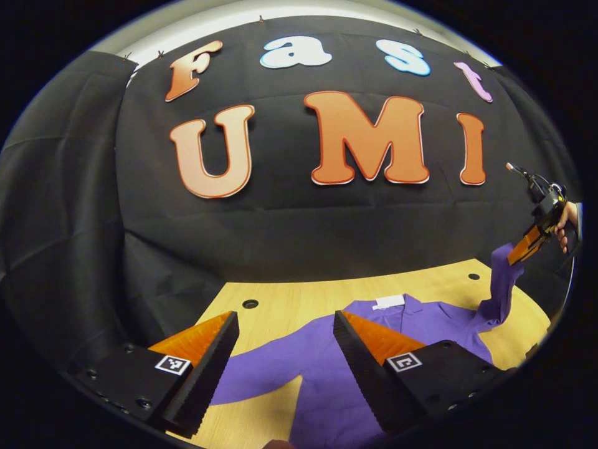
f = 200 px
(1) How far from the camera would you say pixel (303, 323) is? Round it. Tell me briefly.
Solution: It's about 0.49 metres away.
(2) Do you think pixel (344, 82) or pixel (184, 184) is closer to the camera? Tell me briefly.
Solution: Pixel (344, 82) is closest.
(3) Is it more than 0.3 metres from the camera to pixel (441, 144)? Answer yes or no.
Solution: yes
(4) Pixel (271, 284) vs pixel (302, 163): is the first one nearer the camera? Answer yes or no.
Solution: no
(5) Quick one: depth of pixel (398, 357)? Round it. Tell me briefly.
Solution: 0.07 metres from the camera.
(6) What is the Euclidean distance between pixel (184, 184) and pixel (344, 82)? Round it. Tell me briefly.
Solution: That's roughly 0.66 metres.
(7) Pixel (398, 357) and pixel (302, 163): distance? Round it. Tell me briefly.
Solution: Just about 0.57 metres.
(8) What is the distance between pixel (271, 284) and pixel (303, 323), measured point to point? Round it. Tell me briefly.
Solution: I get 0.26 metres.
